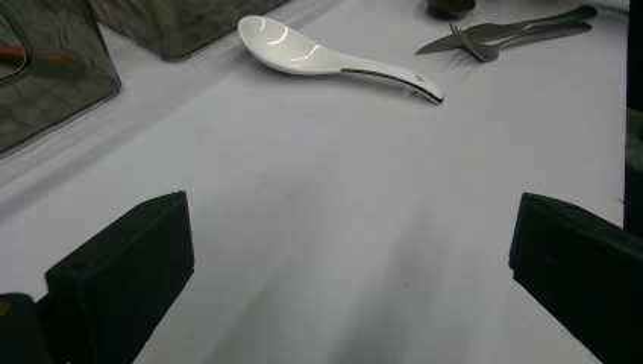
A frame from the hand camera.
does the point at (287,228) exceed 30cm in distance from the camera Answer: Nope.
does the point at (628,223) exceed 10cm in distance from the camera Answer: Yep.
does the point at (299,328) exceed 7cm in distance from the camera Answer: Yep.
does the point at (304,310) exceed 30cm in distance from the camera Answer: Nope.
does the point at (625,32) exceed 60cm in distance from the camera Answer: Nope.
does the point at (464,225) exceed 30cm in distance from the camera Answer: Nope.
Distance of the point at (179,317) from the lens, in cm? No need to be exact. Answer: 12cm.
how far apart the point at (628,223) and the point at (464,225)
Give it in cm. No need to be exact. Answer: 10cm.
